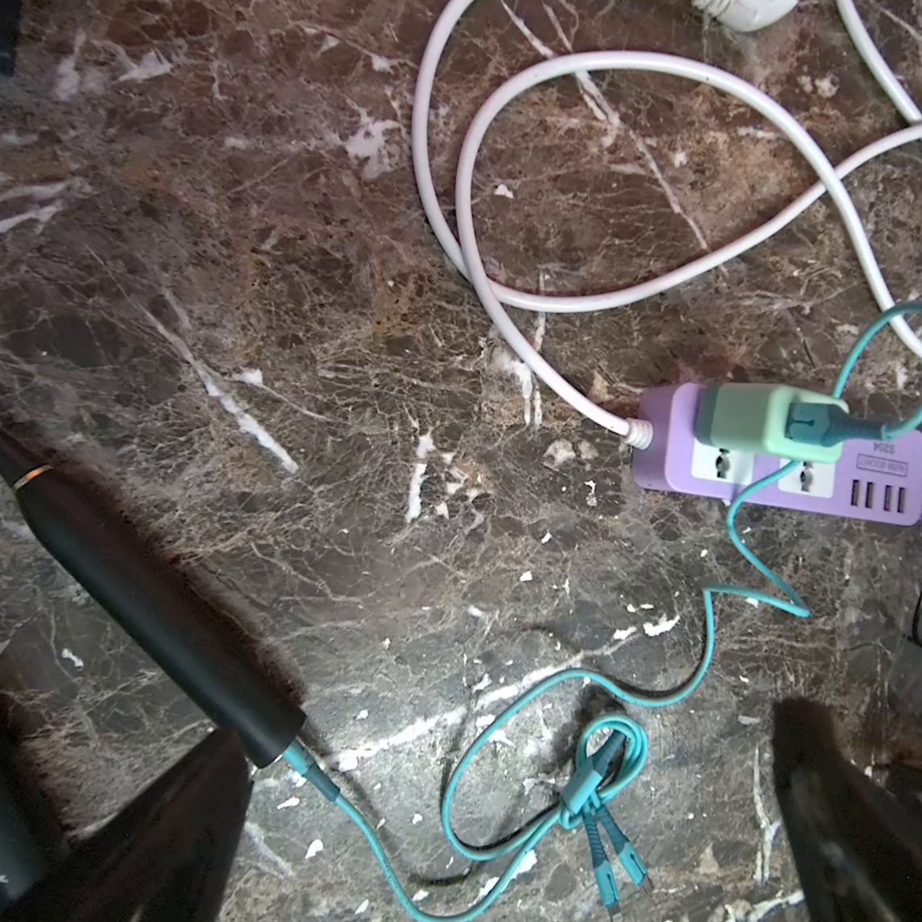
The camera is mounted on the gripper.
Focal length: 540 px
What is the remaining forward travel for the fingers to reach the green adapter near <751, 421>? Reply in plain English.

Estimated 13.7 cm.

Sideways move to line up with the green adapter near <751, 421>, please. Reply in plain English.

Roughly 9.8 cm to the right for the green adapter near <751, 421>.

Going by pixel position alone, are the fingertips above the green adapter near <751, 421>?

No.

